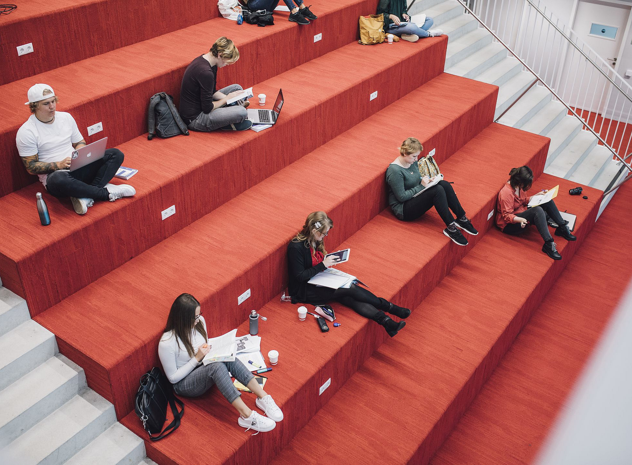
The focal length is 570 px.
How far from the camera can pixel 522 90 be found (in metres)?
8.16

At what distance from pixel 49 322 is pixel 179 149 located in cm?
178

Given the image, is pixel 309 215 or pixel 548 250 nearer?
pixel 309 215

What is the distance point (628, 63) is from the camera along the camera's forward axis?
10.2 metres

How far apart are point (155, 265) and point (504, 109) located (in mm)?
5478

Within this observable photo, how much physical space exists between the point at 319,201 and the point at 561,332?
2694 millimetres

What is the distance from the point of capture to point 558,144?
304 inches

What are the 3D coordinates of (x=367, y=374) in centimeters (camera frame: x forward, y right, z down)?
(451, 40, 112)

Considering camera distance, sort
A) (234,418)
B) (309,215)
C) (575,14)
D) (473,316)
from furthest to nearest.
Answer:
(575,14) → (473,316) → (309,215) → (234,418)

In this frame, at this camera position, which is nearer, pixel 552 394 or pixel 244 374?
pixel 244 374

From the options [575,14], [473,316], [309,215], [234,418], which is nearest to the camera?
[234,418]

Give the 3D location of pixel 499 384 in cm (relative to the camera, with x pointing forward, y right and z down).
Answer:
(495, 159, 131)

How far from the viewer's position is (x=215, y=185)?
15.6ft

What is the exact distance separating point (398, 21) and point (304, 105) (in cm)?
251

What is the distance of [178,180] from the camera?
4391 millimetres

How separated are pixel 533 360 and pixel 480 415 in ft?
2.89

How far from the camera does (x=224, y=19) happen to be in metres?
6.32

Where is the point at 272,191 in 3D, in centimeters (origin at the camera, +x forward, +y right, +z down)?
(510, -39, -36)

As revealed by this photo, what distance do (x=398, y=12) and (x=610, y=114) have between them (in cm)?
563

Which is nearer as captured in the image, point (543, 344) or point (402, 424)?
point (402, 424)

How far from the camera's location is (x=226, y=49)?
15.3 feet

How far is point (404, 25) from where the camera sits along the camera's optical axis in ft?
23.8

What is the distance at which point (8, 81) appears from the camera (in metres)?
4.56
